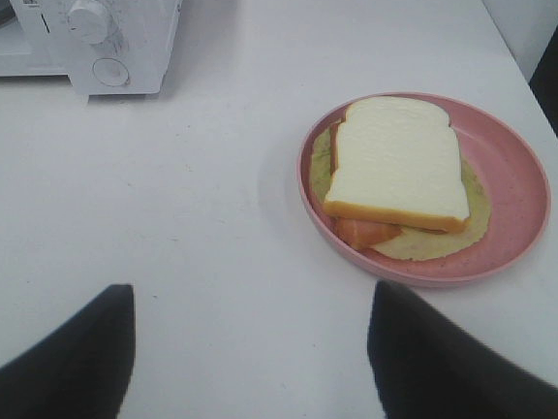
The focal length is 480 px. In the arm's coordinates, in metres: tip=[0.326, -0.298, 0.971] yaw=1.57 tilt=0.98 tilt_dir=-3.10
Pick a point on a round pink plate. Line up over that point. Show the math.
Round pink plate: at (512, 186)
Spot straight below the gripper: below the picture
Offset right in the picture ≈ 0.224 m
Offset up in the picture ≈ 0.207 m
Picture right, in the arm's axes = (cos(yaw), sin(yaw)) = (cos(1.57), sin(1.57)) = (0.001, 1.000)
Picture up, in the arm's axes = (-sin(yaw), cos(yaw)) = (-1.000, 0.001)
Move = offset right × picture right + offset up × picture up = 0.224 × (0.001, 1.000) + 0.207 × (-1.000, 0.001) = (-0.207, 0.224) m
Goal = tip + move = (0.326, -0.298) + (-0.207, 0.224) = (0.119, -0.074) m
Length of the move = √((-0.207)² + 0.224²) = 0.305 m
Lined up already (within 0.02 m)? 0.305 ≥ 0.02, so no
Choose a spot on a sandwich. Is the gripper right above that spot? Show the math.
Sandwich: at (397, 166)
Spot straight below the gripper: below the picture
Offset right in the picture ≈ 0.114 m
Offset up in the picture ≈ 0.201 m
Picture right, in the arm's axes = (cos(yaw), sin(yaw)) = (cos(1.57), sin(1.57)) = (0.001, 1.000)
Picture up, in the arm's axes = (-sin(yaw), cos(yaw)) = (-1.000, 0.001)
Move = offset right × picture right + offset up × picture up = 0.114 × (0.001, 1.000) + 0.201 × (-1.000, 0.001) = (-0.201, 0.114) m
Goal = tip + move = (0.326, -0.298) + (-0.201, 0.114) = (0.125, -0.184) m
Length of the move = √((-0.201)² + 0.114²) = 0.231 m
Lined up (within 0.02 m)? 0.231 ≥ 0.02, so no
